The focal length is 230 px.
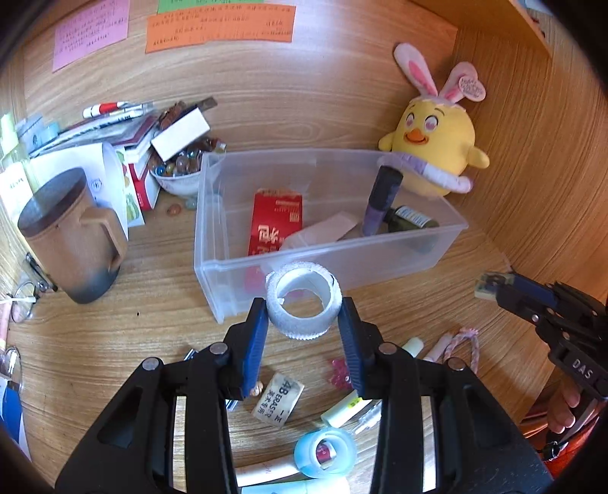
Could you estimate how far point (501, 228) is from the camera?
0.975 feet

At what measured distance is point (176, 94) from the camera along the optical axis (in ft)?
0.813

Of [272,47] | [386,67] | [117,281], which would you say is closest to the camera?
[117,281]

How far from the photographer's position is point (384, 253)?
18.8 cm

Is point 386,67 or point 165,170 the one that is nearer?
point 165,170

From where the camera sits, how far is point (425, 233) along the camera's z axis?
0.609 ft

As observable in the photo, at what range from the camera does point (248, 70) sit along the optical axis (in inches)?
10.23

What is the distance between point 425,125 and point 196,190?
0.349m

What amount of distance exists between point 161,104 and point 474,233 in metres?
0.545

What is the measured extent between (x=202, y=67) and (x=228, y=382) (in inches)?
14.19

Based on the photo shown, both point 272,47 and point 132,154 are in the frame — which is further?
point 272,47

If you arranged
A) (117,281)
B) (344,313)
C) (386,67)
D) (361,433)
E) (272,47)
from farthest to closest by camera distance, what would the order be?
(386,67) → (272,47) → (117,281) → (361,433) → (344,313)

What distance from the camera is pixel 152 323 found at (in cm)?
17.2

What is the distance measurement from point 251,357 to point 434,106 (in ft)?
1.301

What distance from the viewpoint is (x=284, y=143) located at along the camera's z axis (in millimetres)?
365

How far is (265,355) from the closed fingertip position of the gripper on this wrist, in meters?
0.075

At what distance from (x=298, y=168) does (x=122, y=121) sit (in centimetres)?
22.5

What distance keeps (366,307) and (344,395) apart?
0.287 feet

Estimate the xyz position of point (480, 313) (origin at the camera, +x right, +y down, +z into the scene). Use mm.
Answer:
(216, 83, 215)

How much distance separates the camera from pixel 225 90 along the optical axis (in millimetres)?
271

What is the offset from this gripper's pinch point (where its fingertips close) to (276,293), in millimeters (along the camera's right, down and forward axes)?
(-13, -12, -20)

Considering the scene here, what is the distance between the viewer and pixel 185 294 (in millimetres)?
200

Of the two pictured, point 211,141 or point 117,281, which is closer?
point 117,281

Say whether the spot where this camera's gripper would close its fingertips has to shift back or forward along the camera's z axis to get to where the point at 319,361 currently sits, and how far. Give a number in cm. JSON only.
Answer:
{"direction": "forward", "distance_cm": 4.3}

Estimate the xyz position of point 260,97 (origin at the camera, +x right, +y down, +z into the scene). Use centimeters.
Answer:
(-6.5, -22.4, 29.7)

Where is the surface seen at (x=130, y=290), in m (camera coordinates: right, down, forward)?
(-0.180, 0.046, 0.189)

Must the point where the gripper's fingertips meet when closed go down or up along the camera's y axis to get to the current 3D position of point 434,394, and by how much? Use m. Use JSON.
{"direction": "down", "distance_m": 0.017}
